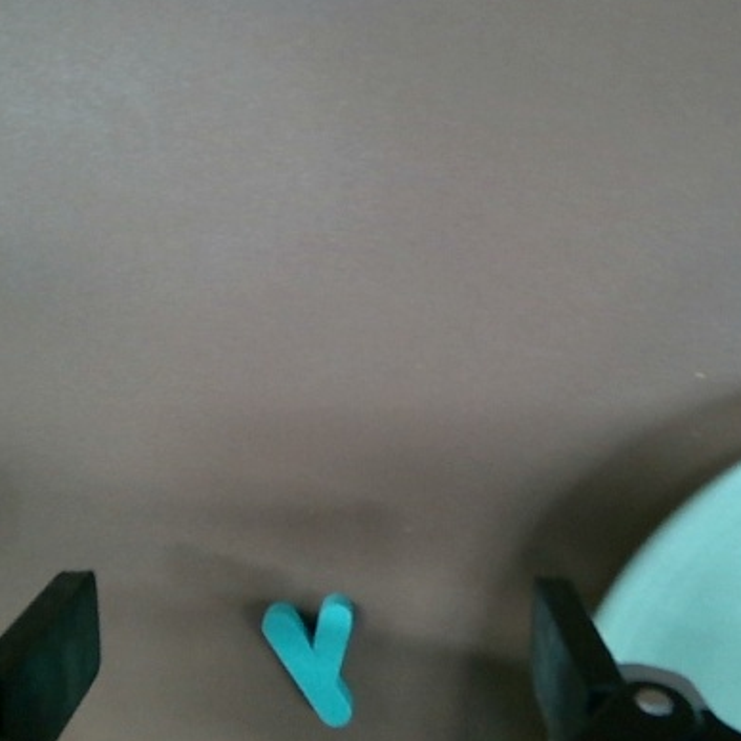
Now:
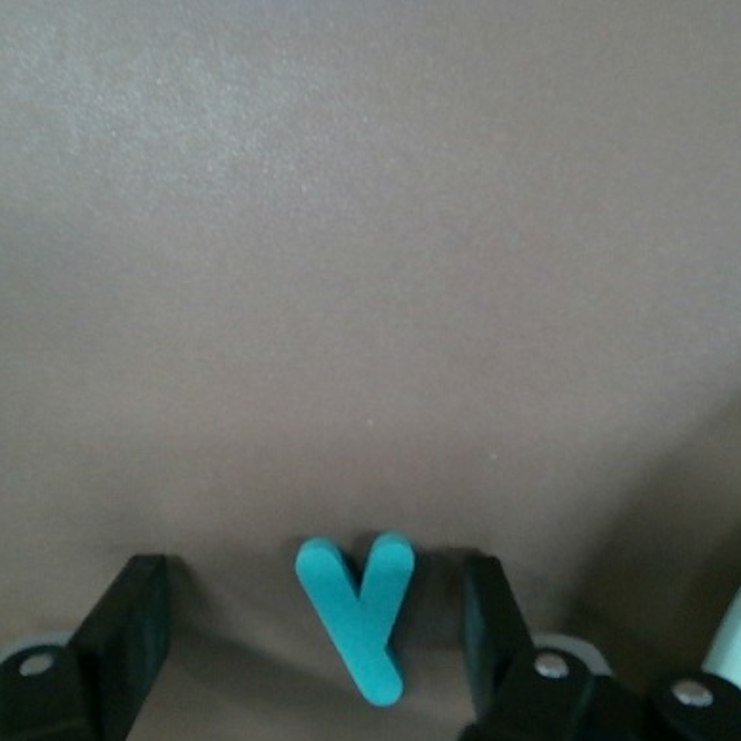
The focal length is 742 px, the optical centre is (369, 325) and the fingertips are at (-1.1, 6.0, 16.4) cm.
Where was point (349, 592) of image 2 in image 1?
[305, 642]
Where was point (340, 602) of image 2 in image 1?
[298, 652]
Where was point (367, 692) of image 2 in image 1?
[324, 716]
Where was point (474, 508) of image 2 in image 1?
[395, 577]
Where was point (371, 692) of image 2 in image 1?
[327, 716]
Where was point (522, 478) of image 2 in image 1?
[430, 550]
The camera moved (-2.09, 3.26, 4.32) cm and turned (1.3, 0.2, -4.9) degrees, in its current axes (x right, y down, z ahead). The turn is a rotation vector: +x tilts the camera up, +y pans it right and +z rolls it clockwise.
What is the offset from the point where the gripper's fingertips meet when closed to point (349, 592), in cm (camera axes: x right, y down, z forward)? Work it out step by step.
In image 1: (305, 642)
Lens distortion: small
Without the rotation = (305, 642) rotated by (-1.3, -0.2, 4.9) degrees = (274, 655)
Shift in x = 274 − 349 = -75 px
Pixels from centre = 274 − 369 = -95 px
Depth = (focal length × move right − pixels from centre × move ahead) / shift = (742 × (-2.09) − (-95) × 4.32) / (-75) = (-1550.78 − (-410.4)) / (-75) = -1140.38 / (-75) = 15.2 cm
Right of the camera = (x − centre x) × depth / focal length = (349 − 369) × 15.2 / 742 = -0.4 cm
Down from the camera = (y − centre y) × depth / focal length = (592 − 325) × 15.2 / 742 = 5.5 cm
From the fingertips = (right, down, depth) − fingertips = (-0.4, 5.5, 15.2) − (-1.1, 6.0, 16.4) = (0.7, -0.5, -1.2) cm
If I closed now, would that point be between the fingertips? yes
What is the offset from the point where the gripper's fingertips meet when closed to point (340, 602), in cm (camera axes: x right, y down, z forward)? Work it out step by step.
In image 1: (298, 652)
Lens distortion: small
Without the rotation = (298, 652) rotated by (-1.3, -0.2, 4.9) degrees = (266, 665)
Shift in x = 266 − 340 = -74 px
Pixels from centre = 266 − 369 = -103 px
Depth = (focal length × move right − pixels from centre × move ahead) / shift = (742 × (-2.09) − (-103) × 4.32) / (-74) = (-1550.78 − (-444.96)) / (-74) = -1105.82 / (-74) = 14.9 cm
Right of the camera = (x − centre x) × depth / focal length = (340 − 369) × 14.9 / 742 = -0.6 cm
Down from the camera = (y − centre y) × depth / focal length = (602 − 325) × 14.9 / 742 = 5.6 cm
From the fingertips = (right, down, depth) − fingertips = (-0.6, 5.6, 14.9) − (-1.1, 6.0, 16.4) = (0.5, -0.4, -1.5) cm
If I closed now, would that point be between the fingertips? yes
